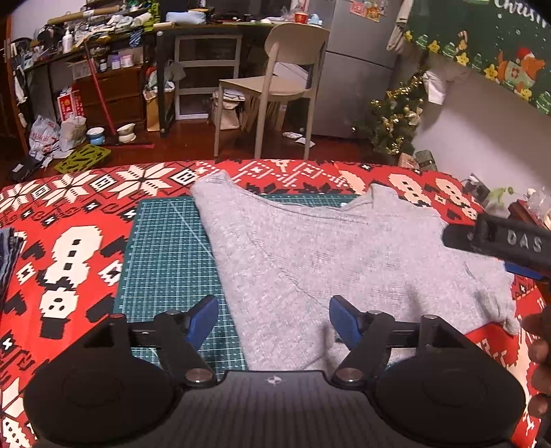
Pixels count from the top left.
Q1. At what distance from the camera does the green cutting mat seen at <165, 255> appear? No need to be exact.
A1. Roughly 23 centimeters.

Q2. At what distance from the camera does the grey garment seen at <344, 262> appear? No need to be exact.
A2. Roughly 24 centimeters.

Q3. At what distance from the camera does the red patterned cloth seen at <69, 241> appear? No need to be exact.
A3. Roughly 23 centimeters.

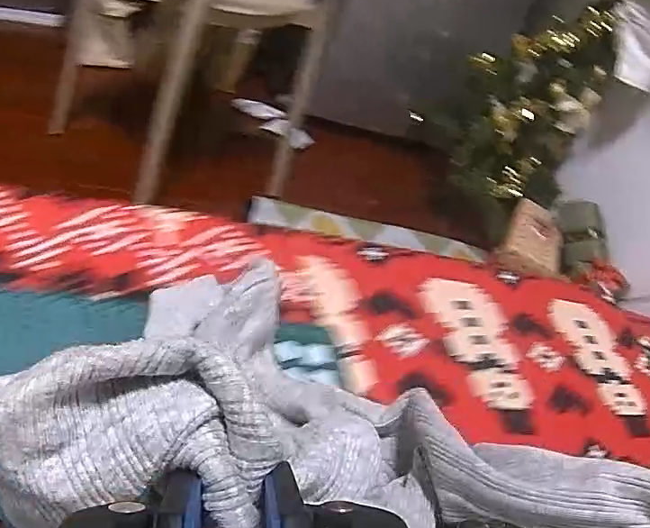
Q4. At what distance from the camera does the spot at <586, 304> appear? No need to be exact.
A4. Roughly 57 centimeters.

Q5. At what distance from the camera does the red patterned blanket seen at <510, 340> appear? No need to be exact.
A5. Roughly 48 centimeters.

Q6. At what distance from the camera does the grey ribbed garment seen at <148, 415> appear? No need to be exact.
A6. Roughly 15 centimeters.

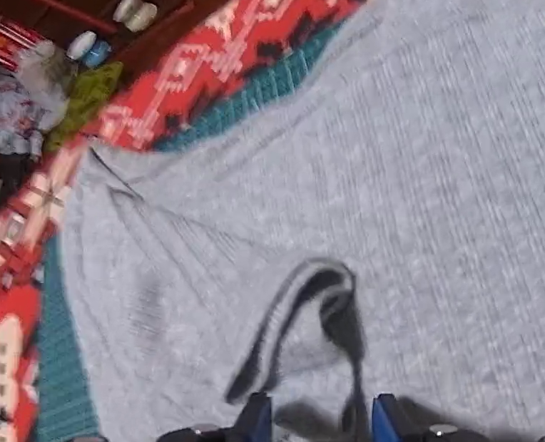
Q7. At what distance from the camera does the spot at <254, 65> appear? No need to be exact.
A7. Roughly 30 centimeters.

Q8. At what distance from the camera does the spot at <414, 49> appear? No need to be exact.
A8. Roughly 20 centimeters.

Q9. At what distance from the camera does the spot at <74, 89> appear? No need to be exact.
A9. Roughly 168 centimeters.

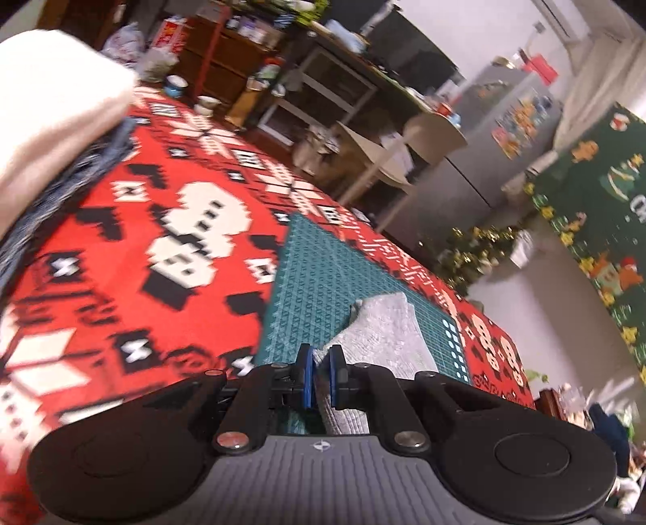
Q10. At what distance from the camera does the mat seen at <314, 282> appear? No need to be exact.
A10. Roughly 27 centimeters.

Q11. At what distance from the camera does the spot at <509, 366> appear? No need to be exact.
A11. Roughly 50 centimeters.

Q12. At what distance from the camera does the red patterned tablecloth seen at <160, 243> appear? No need to be exact.
A12. Roughly 19 centimeters.

